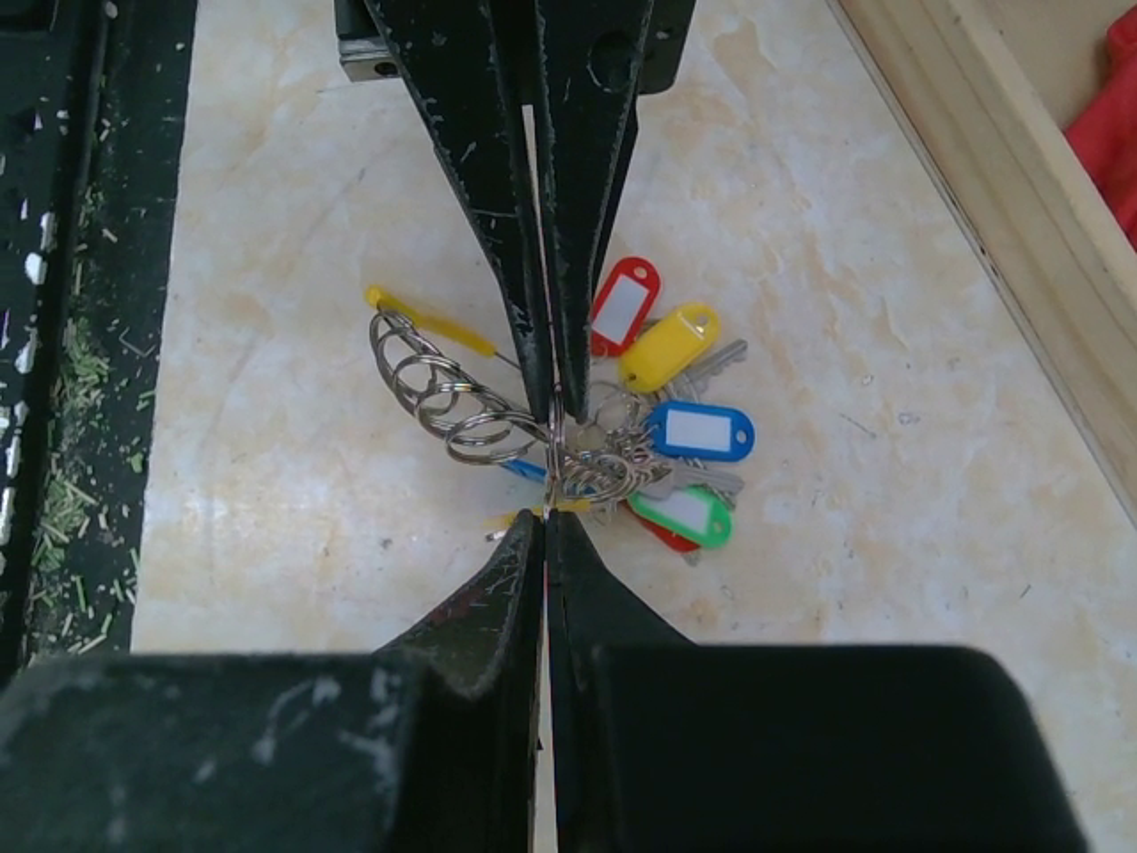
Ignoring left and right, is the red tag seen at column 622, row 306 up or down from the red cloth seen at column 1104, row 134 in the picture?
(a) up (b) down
(b)
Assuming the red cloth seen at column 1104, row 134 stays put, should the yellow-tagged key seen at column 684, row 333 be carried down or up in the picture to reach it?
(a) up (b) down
(a)
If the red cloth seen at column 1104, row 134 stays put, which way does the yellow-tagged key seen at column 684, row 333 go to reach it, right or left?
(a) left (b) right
(b)
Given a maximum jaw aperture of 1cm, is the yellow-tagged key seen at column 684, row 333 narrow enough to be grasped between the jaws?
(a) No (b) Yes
(a)
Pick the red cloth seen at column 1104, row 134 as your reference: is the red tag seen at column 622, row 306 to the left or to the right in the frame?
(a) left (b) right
(a)
